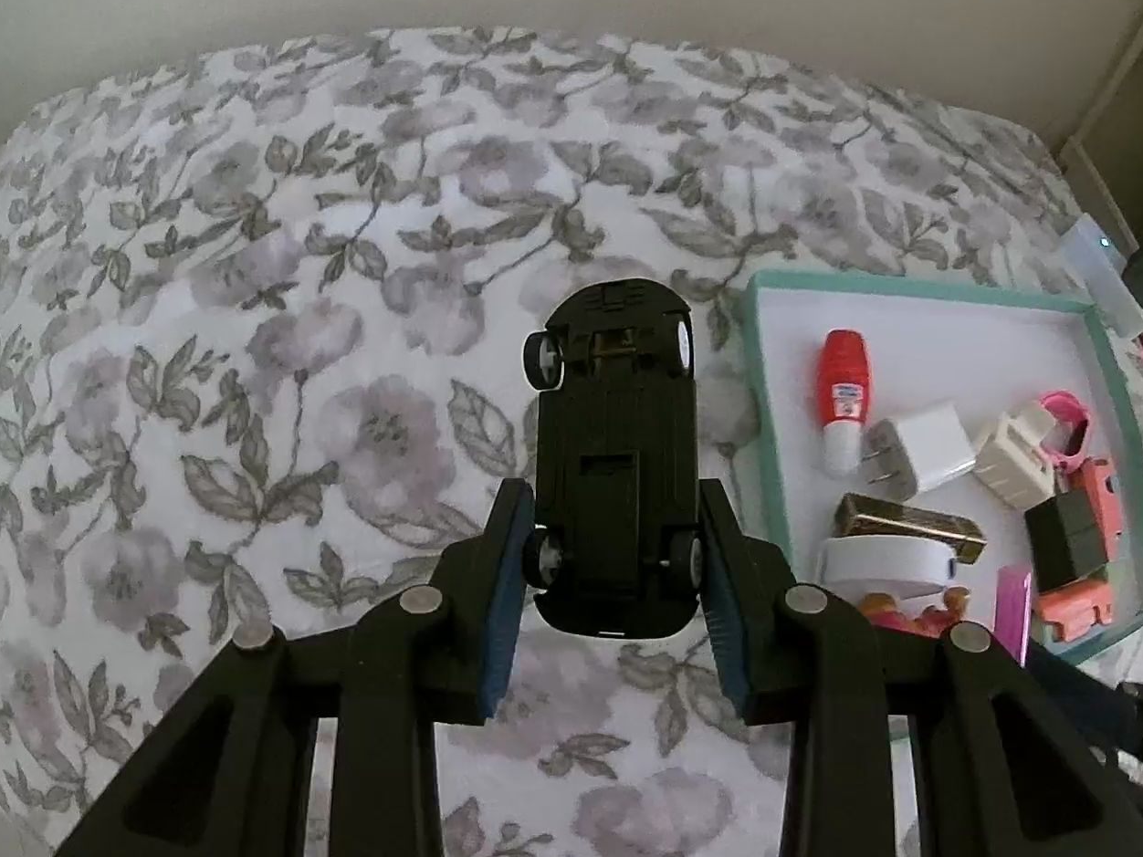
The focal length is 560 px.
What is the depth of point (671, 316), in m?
0.11
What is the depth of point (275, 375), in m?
0.26
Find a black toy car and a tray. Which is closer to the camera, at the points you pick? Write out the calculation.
Black toy car: at (615, 551), depth ≈ 10.0 cm
Tray: at (985, 349), depth ≈ 29.8 cm
Compare the depths: 10.0 < 29.8
Closer to the camera: black toy car
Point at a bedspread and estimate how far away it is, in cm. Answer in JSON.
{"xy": [204, 370], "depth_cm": 25.0}
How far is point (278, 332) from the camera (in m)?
0.27
